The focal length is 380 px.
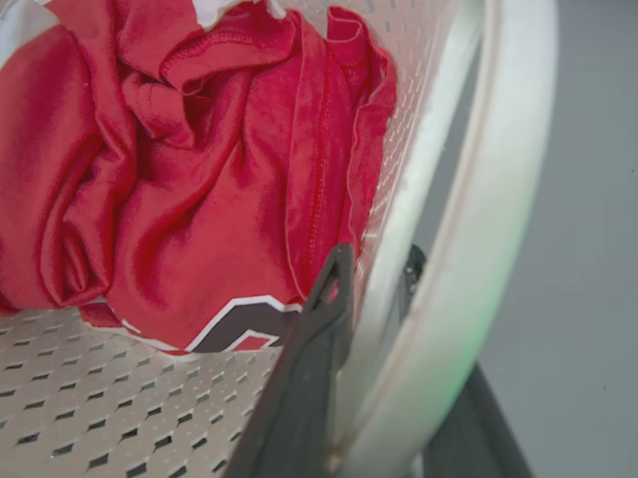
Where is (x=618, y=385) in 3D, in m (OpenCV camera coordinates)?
(0.326, 0.162, 0.379)

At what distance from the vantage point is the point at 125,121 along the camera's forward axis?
0.573ft

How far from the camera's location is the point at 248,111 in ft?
0.598

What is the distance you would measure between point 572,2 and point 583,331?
38.4cm

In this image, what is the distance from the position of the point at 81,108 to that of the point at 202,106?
0.158ft

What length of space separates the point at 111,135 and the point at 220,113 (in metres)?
0.046

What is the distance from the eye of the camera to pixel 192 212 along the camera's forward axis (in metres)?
0.180

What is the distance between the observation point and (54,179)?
0.548ft

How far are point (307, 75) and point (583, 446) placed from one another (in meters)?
0.458

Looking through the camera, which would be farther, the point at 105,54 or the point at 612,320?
the point at 612,320

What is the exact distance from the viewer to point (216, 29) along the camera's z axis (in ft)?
0.606

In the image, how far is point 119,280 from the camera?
0.177 metres

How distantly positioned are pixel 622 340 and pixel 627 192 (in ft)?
0.551

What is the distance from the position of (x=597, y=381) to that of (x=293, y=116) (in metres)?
0.430

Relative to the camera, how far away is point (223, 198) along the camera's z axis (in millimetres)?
176

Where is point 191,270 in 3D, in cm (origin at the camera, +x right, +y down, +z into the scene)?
(-5.5, 1.4, 17.5)

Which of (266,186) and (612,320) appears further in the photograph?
(612,320)

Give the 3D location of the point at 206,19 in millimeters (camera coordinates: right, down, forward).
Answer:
(-53, -103, 183)

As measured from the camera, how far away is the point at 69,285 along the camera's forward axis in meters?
0.177

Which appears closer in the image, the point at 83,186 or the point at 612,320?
the point at 83,186

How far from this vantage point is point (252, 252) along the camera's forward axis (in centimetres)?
17.4
